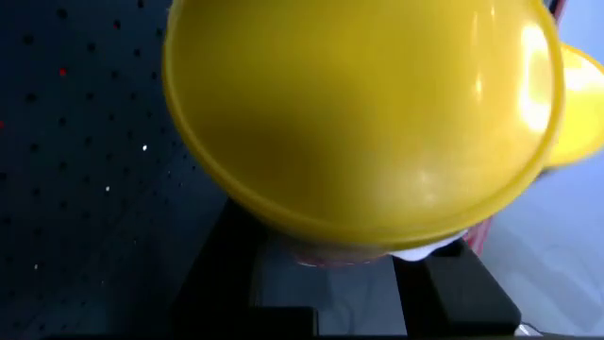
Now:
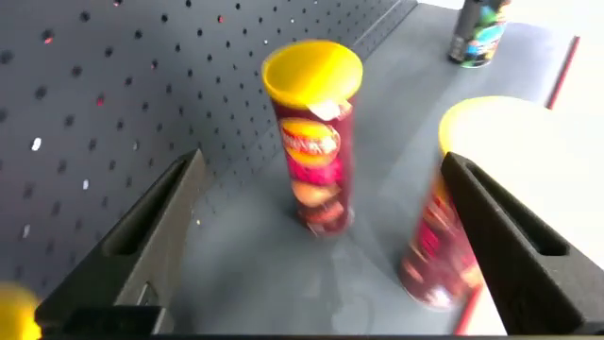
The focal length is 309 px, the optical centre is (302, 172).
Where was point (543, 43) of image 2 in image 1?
out of view
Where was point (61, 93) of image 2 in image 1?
out of view
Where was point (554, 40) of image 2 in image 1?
out of view
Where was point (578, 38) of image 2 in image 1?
out of view
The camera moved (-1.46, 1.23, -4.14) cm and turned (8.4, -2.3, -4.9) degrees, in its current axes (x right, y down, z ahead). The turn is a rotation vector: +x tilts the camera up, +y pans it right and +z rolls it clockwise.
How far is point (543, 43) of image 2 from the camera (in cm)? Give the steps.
Match in image 1: out of view, so can't triangulate
Depth by eye ≈ 53.7 cm
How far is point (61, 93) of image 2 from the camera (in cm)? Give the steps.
Match in image 1: out of view, so can't triangulate
Depth by eye ≈ 22.7 cm
